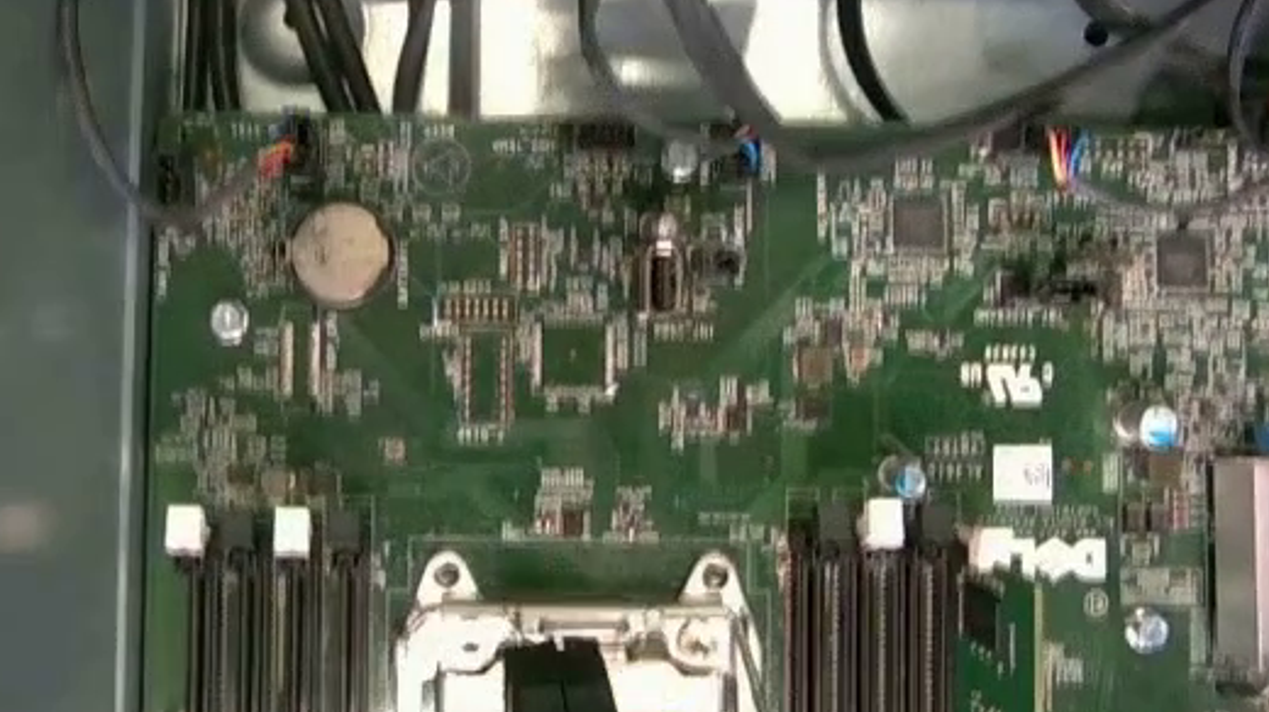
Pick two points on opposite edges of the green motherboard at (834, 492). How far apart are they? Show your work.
Actual size ≈ 22.8 cm
Opposite edges: (150, 480), (1255, 500)
Size in the image = sqrt((1255 - 150)^2 + (500 - 480)^2) = 1105 px
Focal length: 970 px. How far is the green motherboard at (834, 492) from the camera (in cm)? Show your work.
Depth = focal length * actual size / size in the image = 970 * 22.8 / 1105 = 20.0 cm
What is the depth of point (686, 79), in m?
0.220
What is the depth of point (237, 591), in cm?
19.6
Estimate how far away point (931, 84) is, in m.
0.221
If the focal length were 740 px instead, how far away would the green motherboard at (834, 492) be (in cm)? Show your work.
Depth = focal length * actual size / size in the image = 740 * 22.8 / 1105 = 15.3 cm
